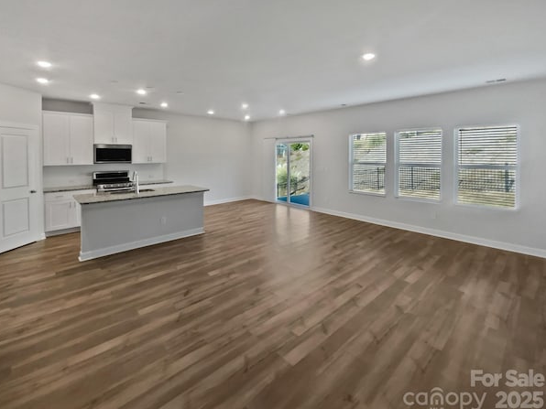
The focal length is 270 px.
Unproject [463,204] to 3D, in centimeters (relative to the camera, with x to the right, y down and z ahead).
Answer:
(355, 0, 511)

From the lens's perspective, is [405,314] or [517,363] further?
[405,314]

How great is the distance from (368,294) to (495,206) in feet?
11.1

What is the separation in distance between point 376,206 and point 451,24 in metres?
4.34

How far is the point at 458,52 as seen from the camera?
10.5ft

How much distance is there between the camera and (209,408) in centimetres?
168

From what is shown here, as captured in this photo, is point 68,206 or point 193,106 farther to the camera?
point 193,106

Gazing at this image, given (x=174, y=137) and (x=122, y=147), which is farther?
(x=174, y=137)

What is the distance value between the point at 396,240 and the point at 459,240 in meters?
1.20

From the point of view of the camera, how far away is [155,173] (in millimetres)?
7363

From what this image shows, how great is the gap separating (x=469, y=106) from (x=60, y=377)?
6.52 meters

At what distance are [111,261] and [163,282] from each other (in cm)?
128

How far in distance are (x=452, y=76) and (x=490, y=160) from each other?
1705 millimetres

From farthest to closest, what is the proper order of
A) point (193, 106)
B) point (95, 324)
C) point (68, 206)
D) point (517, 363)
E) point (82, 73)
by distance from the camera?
1. point (193, 106)
2. point (68, 206)
3. point (82, 73)
4. point (95, 324)
5. point (517, 363)

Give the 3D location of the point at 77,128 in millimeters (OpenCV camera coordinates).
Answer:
(-4118, -1603, 5729)

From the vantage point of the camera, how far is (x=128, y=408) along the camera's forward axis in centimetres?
168

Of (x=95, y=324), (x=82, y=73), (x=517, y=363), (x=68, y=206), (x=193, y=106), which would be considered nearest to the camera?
(x=517, y=363)

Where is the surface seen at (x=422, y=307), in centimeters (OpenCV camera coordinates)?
(156, 107, 284)

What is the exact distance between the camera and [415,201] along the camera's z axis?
227 inches

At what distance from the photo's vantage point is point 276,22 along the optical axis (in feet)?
8.22

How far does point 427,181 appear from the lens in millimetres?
5564

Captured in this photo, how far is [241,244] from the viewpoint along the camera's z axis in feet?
15.9

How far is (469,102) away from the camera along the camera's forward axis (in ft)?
16.0
